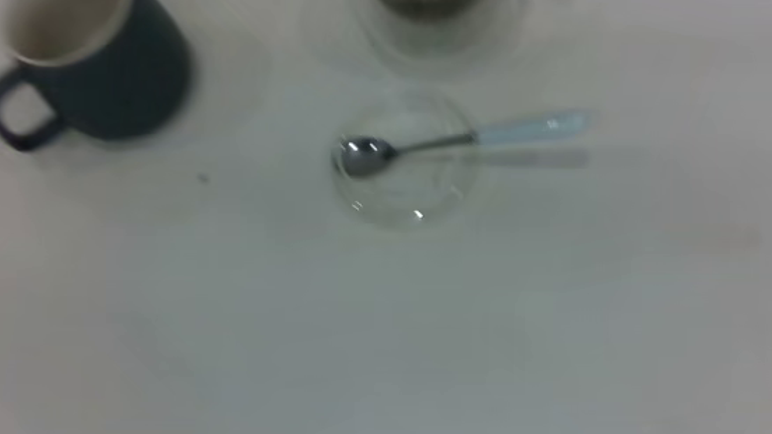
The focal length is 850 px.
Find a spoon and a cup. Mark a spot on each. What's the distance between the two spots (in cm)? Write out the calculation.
Spoon: at (363, 156), depth ≈ 51.5 cm
Cup: at (105, 25), depth ≈ 51.7 cm
Offset in the image plane ≈ 17.5 cm
Depth offset = 51.7 − 51.5 = 0.2 cm
Distance = √(offset in the image plane² + depth offset²) = √(17.5² + 0.2²) = 17.5 cm
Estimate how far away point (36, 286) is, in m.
0.534
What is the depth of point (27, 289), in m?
0.535
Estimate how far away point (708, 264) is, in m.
0.455
